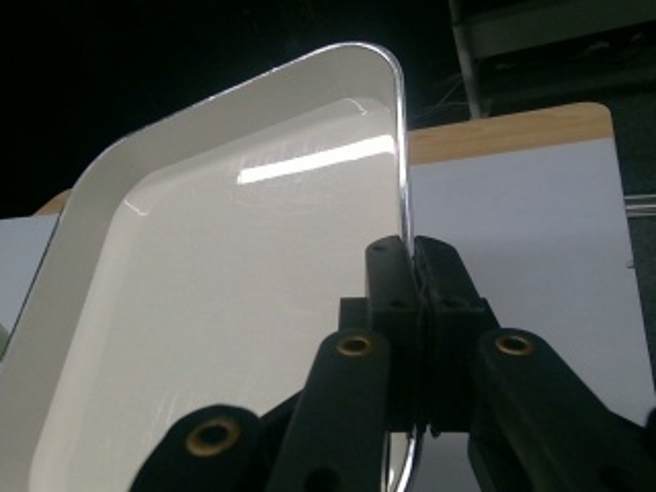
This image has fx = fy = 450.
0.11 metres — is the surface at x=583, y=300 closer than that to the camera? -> No.
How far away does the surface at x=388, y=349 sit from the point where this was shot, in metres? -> 0.069
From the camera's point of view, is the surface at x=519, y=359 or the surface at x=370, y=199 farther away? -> surface at x=370, y=199
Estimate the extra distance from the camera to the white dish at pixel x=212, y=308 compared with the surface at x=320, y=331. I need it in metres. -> 0.033
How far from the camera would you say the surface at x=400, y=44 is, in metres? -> 1.768
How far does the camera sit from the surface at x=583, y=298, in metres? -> 0.219
